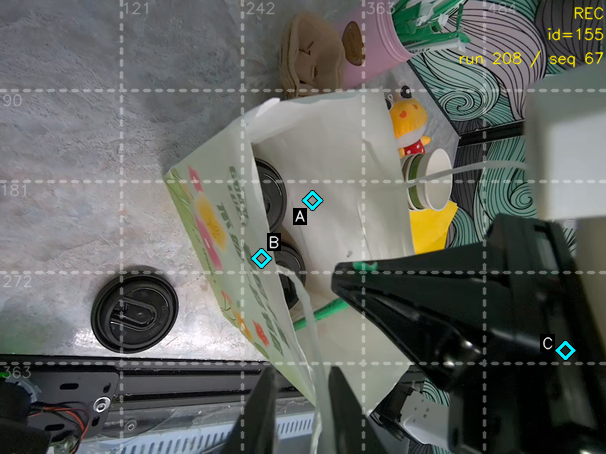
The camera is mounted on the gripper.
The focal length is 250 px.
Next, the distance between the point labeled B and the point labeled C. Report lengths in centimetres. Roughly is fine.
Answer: 13 centimetres.
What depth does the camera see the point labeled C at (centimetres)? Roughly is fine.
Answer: 9 centimetres.
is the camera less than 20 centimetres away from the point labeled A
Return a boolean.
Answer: False
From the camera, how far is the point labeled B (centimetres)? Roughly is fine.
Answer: 15 centimetres.
